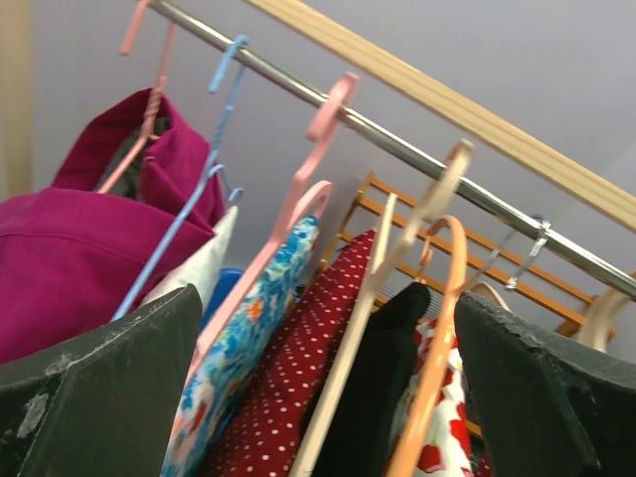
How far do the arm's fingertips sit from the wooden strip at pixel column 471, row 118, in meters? 0.118 metres.
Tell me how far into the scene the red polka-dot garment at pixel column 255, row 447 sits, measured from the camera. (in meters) 0.297 metres.
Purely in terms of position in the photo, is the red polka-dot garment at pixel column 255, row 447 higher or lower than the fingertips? Lower.
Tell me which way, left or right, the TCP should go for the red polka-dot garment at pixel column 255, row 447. Left.
